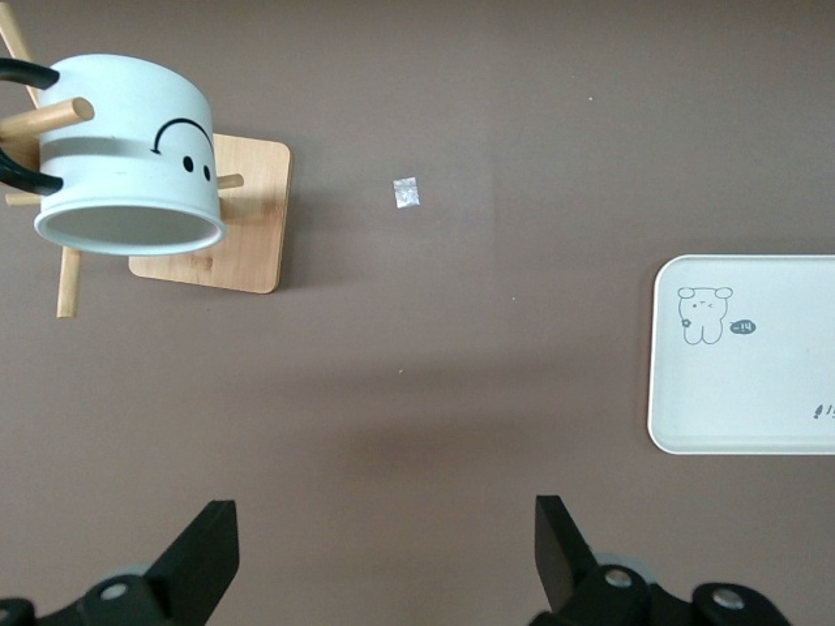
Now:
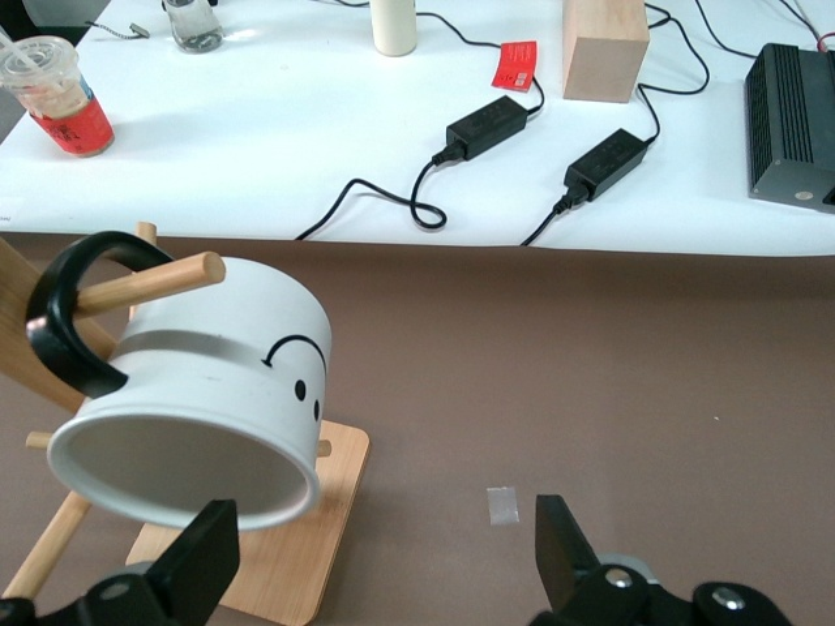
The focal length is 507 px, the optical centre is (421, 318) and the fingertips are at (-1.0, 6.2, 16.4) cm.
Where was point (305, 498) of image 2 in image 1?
[219, 232]
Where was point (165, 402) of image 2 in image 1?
[96, 196]
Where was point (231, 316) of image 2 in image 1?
[115, 116]
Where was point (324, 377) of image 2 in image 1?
[208, 142]
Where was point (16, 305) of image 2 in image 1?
out of view
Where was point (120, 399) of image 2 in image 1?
[65, 197]
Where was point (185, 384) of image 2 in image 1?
[104, 180]
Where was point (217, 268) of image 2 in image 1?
[85, 108]
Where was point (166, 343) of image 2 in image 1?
[76, 149]
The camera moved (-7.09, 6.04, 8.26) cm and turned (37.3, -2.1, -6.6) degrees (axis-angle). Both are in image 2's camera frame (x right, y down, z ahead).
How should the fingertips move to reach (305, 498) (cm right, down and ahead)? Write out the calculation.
In image 1: (219, 232)
Lens distortion: small
Corrected for the turn = (219, 232) rotated by (-37.3, 2.1, 6.6) degrees = (214, 556)
Disparity in x = 214 - 305 = -91 px
Pixels from centre = 214 - 421 = -207 px
Depth = (focal length × move right - pixels from centre × move ahead) / disparity = (507 × (-7.09) - (-207) × 8.26) / (-91) = (-3594.63 - (-1709.82)) / (-91) = -1884.81 / (-91) = 20.7 cm
Right of the camera = (x - centre x) × depth / focal length = (305 - 421) × 20.7 / 507 = -4.7 cm
Down from the camera = (y - centre y) × depth / focal length = (498 - 318) × 20.7 / 507 = 7.3 cm
From the fingertips = (right, down, depth) - fingertips = (-4.7, 7.3, 20.7) - (-1.0, 6.2, 16.4) = (-3.7, 1.1, 4.3) cm
Between the fingers? no
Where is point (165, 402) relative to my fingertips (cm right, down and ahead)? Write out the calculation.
In image 1: (96, 196)
Lens distortion: small
Corrected for the turn = (96, 196) rotated by (-37.3, 2.1, 6.6) degrees = (107, 501)
Disparity in y = 501 - 402 = 99 px
Pixels from centre = 501 - 318 = 183 px
Depth = (focal length × move down - pixels from centre × move ahead) / disparity = (507 × 6.04 - 183 × 8.26) / 99 = (3062.28 - 1511.58) / 99 = 1550.7 / 99 = 15.7 cm
Right of the camera = (x - centre x) × depth / focal length = (165 - 421) × 15.7 / 507 = -7.9 cm
Down from the camera = (y - centre y) × depth / focal length = (402 - 318) × 15.7 / 507 = 2.6 cm
From the fingertips = (right, down, depth) - fingertips = (-7.9, 2.6, 15.7) - (-1.0, 6.2, 16.4) = (-6.9, -3.6, -0.7) cm
Between the fingers? no
